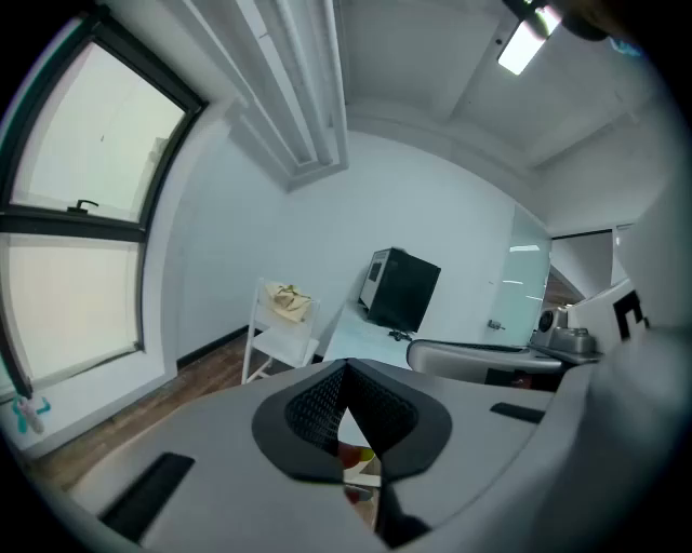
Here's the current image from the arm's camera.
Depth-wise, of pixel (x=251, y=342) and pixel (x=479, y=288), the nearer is pixel (x=251, y=342).
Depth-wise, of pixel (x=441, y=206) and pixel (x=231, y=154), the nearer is pixel (x=231, y=154).
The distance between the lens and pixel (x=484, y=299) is 1.4 m.
